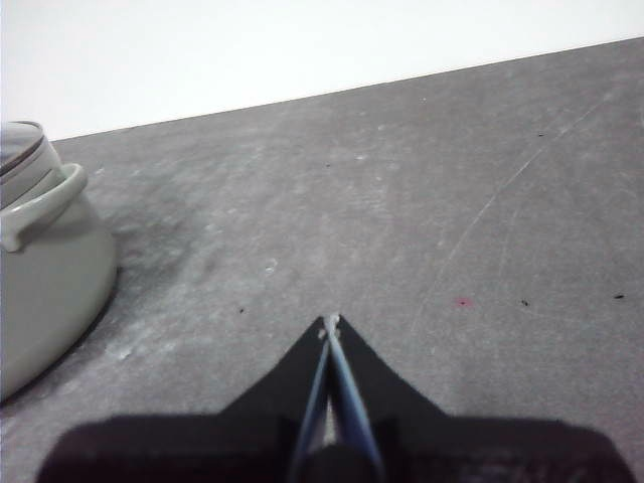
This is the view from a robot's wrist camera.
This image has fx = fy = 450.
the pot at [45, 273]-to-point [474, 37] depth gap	0.387 meters
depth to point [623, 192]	0.355 meters
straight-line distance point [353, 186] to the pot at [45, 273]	0.278 meters
